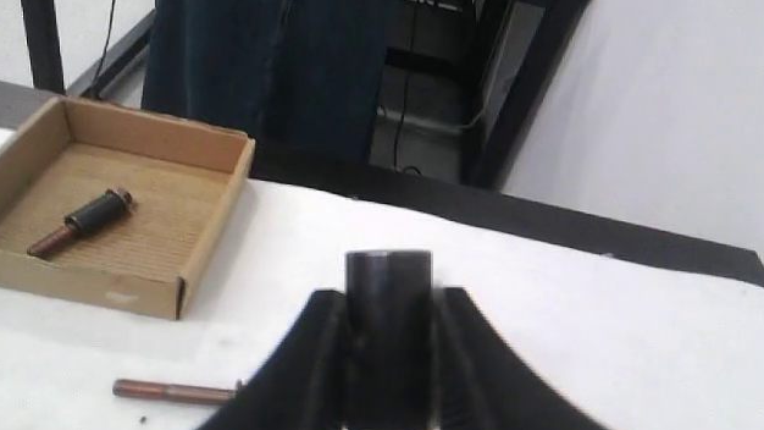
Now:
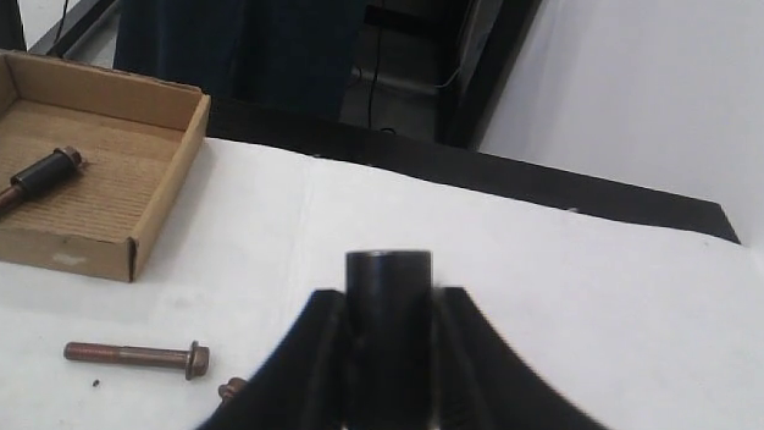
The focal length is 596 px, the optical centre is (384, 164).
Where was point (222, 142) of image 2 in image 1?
[264, 184]
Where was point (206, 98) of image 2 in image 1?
[252, 142]
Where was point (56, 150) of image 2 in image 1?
[108, 191]
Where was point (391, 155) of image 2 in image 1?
[425, 199]
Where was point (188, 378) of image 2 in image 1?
hidden
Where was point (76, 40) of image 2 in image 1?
[111, 80]
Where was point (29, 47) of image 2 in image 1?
[68, 85]
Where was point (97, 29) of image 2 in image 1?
[131, 69]
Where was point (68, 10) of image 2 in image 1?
[109, 49]
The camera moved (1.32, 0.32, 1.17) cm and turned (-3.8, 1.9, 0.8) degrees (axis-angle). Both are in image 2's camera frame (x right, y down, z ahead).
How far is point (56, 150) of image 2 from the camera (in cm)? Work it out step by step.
Same point in image 1: (108, 191)
Lens distortion: small
With the camera's turn undone = (108, 191) rotated by (3.8, -1.9, -0.8) degrees = (84, 156)
Parallax in x = 84 − 56 = 28 px
Pixels from centre = 84 − 384 = -300 px
Depth = (focal length × move right − pixels from centre × move ahead) ÷ parallax = (596 × 1.32 − (-300) × 1.17) ÷ 28 = (786.72 − (-351)) ÷ 28 = 1137.72 ÷ 28 = 40.6 cm
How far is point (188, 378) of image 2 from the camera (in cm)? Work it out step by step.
Same point in image 1: hidden, so can't triangulate
Estimated depth ≈ 32.5 cm
